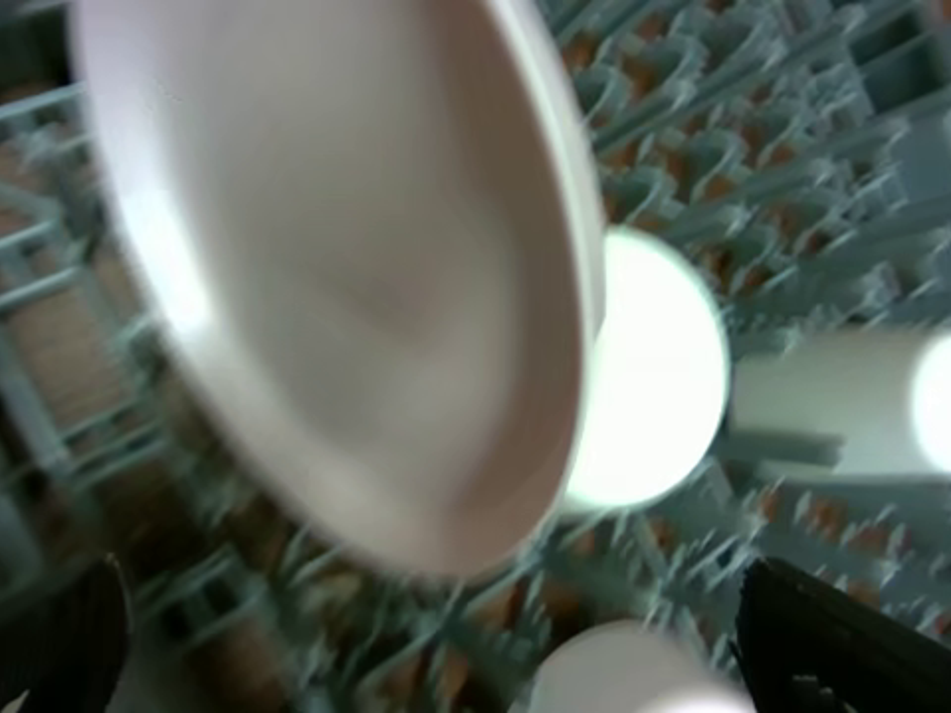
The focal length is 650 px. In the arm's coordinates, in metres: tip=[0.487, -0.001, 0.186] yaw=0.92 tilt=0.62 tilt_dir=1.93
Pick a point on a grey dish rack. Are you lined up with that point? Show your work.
Grey dish rack: at (795, 145)
Going straight down, the gripper lands at: (275, 473)
Gap right in the image ≈ 0.277 m
Gap up in the image ≈ 0.177 m
Image right, in the arm's axes = (cos(yaw), sin(yaw)) = (cos(0.92), sin(0.92)) = (0.606, 0.796)
Image up, in the arm's axes = (-sin(yaw), cos(yaw)) = (-0.796, 0.606)
Move = gap right × image right + gap up × image up = 0.277 × (0.606, 0.796) + 0.177 × (-0.796, 0.606) = (0.027, 0.328) m
Goal = tip + move = (0.487, -0.001) + (0.027, 0.328) = (0.514, 0.327) m
Distance to move = √(0.027² + 0.328²) = 0.329 m
Lined up (within 0.02 m)? 0.329 ≥ 0.02, so no
